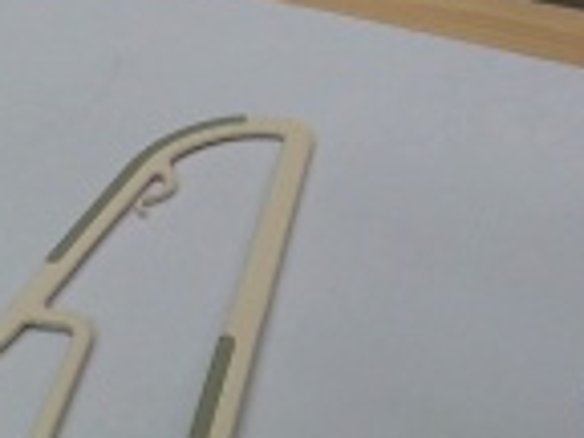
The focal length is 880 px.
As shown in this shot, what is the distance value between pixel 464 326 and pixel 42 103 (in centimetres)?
22.4

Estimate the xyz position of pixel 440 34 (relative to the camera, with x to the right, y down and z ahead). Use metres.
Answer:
(0.076, -0.099, 0.498)

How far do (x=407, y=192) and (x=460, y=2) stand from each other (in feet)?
0.67

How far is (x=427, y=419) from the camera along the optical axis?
0.27 metres

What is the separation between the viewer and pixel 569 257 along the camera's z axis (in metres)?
0.33

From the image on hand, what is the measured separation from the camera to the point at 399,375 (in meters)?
0.29

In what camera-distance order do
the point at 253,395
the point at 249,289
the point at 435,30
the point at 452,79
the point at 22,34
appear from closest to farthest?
the point at 253,395
the point at 249,289
the point at 452,79
the point at 22,34
the point at 435,30

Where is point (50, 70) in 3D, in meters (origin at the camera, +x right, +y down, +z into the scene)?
(-0.122, -0.075, 0.435)

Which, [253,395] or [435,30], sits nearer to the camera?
[253,395]

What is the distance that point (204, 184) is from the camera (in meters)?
0.36

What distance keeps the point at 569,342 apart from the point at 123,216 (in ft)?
0.54

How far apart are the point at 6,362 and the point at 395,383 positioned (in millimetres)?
127

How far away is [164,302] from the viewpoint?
12.19 inches

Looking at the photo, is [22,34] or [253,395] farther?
[22,34]

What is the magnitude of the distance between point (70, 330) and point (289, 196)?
0.342ft

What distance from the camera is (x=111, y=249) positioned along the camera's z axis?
33.1 centimetres

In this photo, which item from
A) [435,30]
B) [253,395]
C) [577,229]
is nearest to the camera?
[253,395]

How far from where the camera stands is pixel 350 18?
471mm

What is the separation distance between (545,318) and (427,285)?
0.126 feet

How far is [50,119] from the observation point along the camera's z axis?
400mm

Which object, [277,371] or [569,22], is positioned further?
[569,22]

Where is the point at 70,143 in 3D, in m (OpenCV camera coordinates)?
(-0.099, -0.034, 0.385)

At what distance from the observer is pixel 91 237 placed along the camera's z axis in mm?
333
